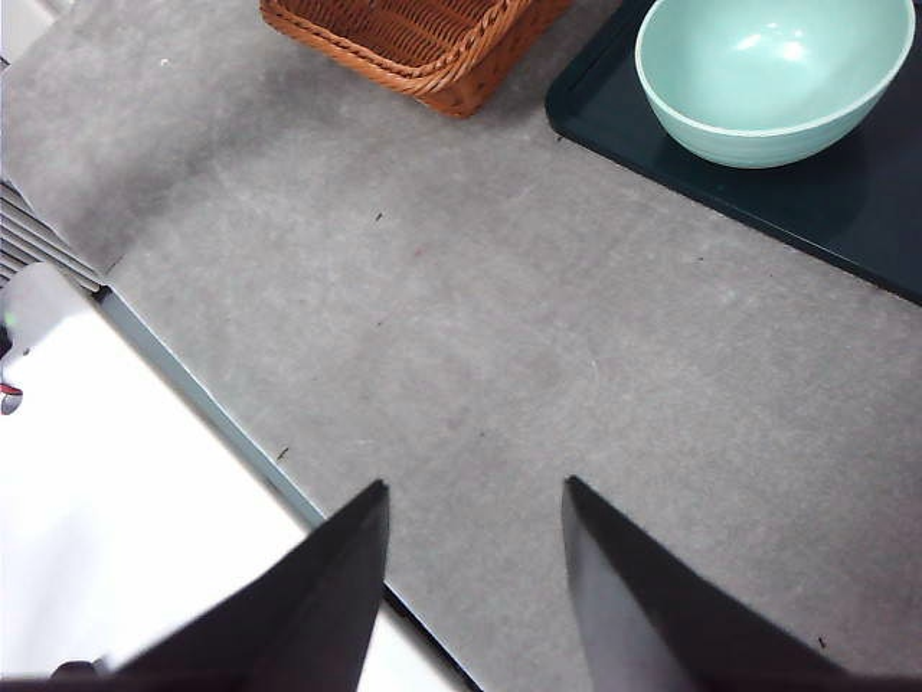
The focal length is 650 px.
Q: Before approaching the dark tray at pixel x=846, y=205, how far must I move horizontally and vertically to be lined up in inches? Return JSON. Use signs: + is right and down.
A: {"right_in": 7.2, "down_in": -0.8}
Q: Check the distance from my fingertips to the teal bowl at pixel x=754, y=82. Answer in inches. Return JSON.
A: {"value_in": 13.0}
Q: How far is the basket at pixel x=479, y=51 from the fingertips, broken down into sideways, up-down and forward-back in inches? Return JSON. Use signs: + is right and down and forward.
A: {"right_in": 0.1, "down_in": -3.6, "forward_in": 11.4}
Q: At what distance from the camera does the dark tray appear in inches? Return JSON.
A: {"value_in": 12.5}
